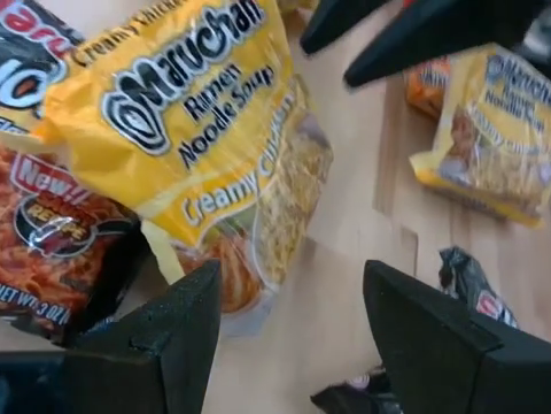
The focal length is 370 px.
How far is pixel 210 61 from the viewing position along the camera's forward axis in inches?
5.46

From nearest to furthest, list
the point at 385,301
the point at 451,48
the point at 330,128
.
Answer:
1. the point at 385,301
2. the point at 451,48
3. the point at 330,128

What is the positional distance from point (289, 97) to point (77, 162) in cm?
10.5

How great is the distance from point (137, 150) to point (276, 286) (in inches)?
3.08

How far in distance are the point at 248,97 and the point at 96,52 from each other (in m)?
0.059

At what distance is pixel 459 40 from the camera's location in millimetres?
170

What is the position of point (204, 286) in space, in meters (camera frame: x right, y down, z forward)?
(-0.016, 0.018, 0.084)

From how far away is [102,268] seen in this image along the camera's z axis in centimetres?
12.6

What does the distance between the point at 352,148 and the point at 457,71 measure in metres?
0.093

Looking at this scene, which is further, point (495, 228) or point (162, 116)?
point (495, 228)

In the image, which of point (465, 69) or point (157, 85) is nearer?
point (157, 85)

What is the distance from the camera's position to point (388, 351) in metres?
0.090

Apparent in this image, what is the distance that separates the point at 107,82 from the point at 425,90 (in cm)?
26.0

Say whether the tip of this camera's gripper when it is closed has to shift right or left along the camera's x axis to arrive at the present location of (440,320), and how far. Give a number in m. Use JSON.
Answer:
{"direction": "right", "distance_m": 0.025}

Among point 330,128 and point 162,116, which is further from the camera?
point 330,128

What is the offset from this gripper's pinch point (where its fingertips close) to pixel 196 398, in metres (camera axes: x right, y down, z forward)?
(-0.023, 0.021, -0.030)

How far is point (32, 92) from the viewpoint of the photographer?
124 mm

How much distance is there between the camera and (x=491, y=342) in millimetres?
62

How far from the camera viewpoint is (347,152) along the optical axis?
0.843 ft

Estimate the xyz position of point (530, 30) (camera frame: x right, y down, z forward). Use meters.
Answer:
(0.115, -0.080, 0.172)

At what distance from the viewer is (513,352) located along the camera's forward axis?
0.190 feet

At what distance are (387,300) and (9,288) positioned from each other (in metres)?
0.108

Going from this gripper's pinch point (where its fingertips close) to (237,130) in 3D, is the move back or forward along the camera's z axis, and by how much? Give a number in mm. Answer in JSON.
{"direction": "forward", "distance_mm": 35}

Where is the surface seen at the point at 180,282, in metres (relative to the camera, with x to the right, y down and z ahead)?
(-0.023, 0.018, 0.088)

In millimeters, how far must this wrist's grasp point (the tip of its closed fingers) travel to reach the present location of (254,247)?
37

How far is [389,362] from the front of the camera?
3.51 inches

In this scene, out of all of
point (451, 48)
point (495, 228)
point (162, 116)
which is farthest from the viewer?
point (495, 228)
